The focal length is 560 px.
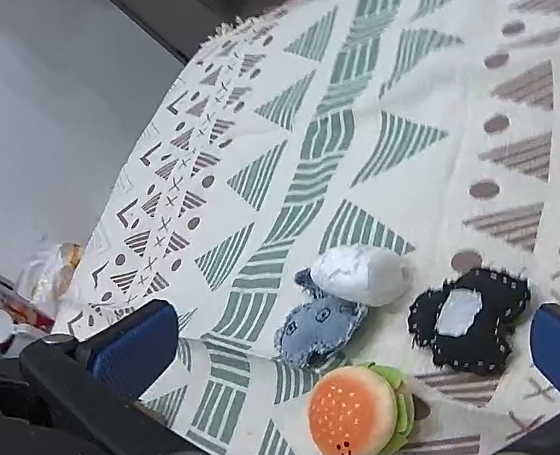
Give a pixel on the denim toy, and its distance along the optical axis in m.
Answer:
(322, 326), 0.309 m

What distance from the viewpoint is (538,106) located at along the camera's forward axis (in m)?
0.30

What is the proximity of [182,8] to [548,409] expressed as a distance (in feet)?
5.26

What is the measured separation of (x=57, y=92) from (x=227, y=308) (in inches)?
54.37

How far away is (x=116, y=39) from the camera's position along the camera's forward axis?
167.7cm

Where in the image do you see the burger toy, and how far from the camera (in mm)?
[359,413], 247 mm

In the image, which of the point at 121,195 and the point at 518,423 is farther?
the point at 121,195

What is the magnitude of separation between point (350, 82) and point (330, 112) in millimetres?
36

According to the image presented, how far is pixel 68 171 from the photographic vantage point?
62.47 inches

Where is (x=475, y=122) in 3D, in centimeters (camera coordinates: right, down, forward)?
(12.3, -6.5, 33.1)

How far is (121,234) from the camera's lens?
66.8 centimetres

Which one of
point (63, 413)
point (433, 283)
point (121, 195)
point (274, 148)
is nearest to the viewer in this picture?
point (63, 413)

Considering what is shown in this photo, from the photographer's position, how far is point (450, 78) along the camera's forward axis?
35.9cm

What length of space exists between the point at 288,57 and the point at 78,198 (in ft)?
3.96

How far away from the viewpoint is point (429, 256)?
309 millimetres

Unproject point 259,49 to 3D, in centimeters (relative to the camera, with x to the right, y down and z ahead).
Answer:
(-2.6, -20.4, 62.2)

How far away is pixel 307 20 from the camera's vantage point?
573mm

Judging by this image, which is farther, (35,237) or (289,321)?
(35,237)

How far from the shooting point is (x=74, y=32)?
158.3 centimetres
